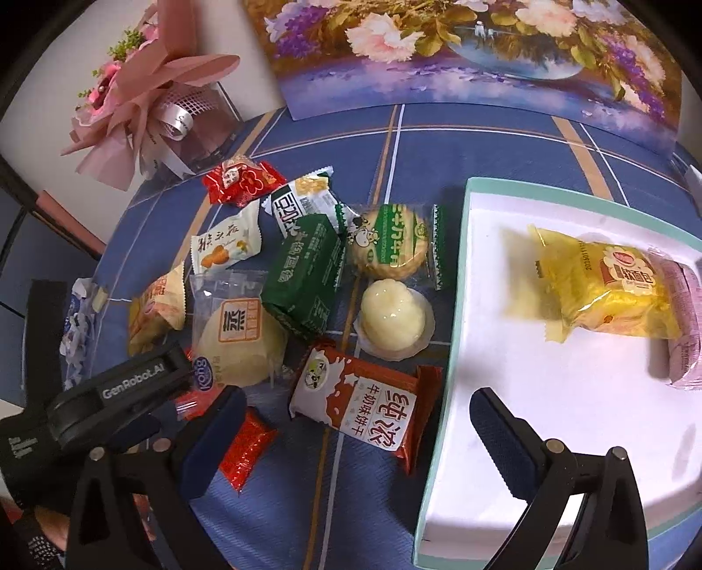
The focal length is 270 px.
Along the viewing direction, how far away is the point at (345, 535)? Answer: 12 cm.
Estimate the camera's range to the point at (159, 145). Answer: 25 cm.
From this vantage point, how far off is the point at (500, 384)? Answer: 13 cm.
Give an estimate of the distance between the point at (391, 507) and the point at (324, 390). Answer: 8 cm.
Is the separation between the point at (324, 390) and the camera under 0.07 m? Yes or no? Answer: No.
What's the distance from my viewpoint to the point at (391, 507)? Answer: 12 cm.
